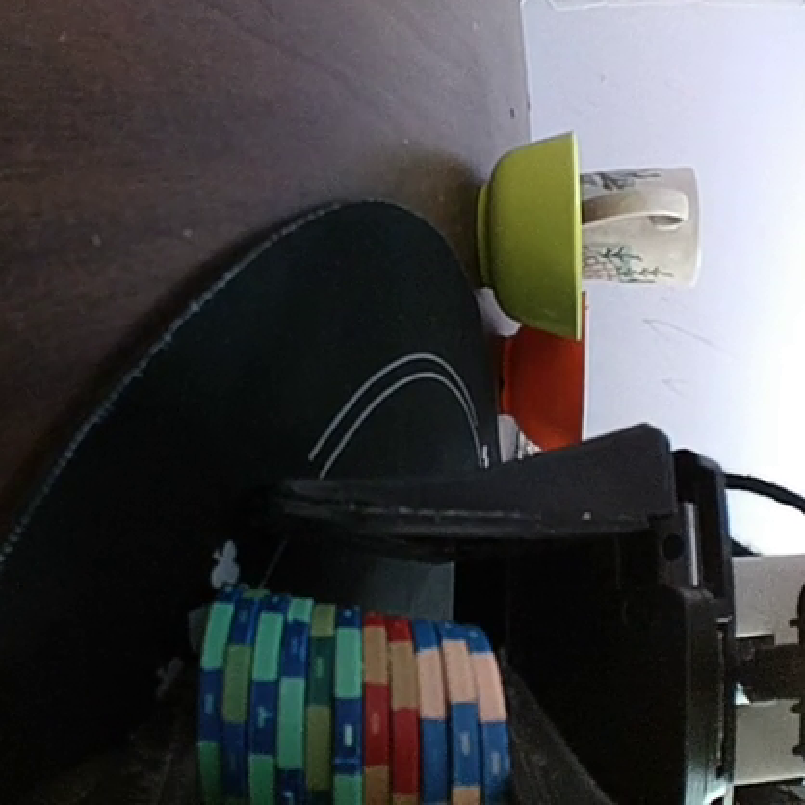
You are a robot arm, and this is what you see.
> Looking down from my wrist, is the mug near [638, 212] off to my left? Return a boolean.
False
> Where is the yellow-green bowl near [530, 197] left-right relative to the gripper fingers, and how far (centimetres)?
Close to 8.4 centimetres to the right.
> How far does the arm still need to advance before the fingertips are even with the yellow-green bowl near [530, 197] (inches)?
Around 9.2 inches to go.
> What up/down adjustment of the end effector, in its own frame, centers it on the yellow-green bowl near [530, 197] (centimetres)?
It's 3.5 centimetres up in the gripper's frame.
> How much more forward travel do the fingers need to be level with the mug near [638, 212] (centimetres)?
31.4 centimetres.
